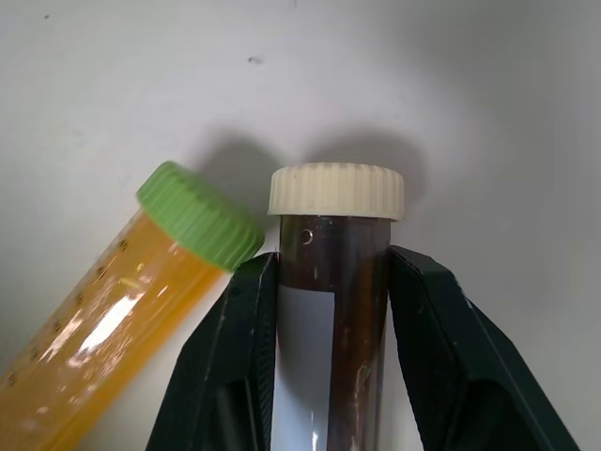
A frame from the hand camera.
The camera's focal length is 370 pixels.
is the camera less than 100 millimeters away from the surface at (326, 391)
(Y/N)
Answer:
Y.
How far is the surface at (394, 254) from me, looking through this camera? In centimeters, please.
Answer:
8.9 centimeters.
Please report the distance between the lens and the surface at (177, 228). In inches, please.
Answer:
3.7 inches.
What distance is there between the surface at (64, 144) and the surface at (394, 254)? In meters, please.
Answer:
0.113 meters.
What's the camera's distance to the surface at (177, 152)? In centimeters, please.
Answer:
12.1 centimeters.
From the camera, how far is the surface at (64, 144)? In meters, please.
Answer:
0.124 meters.
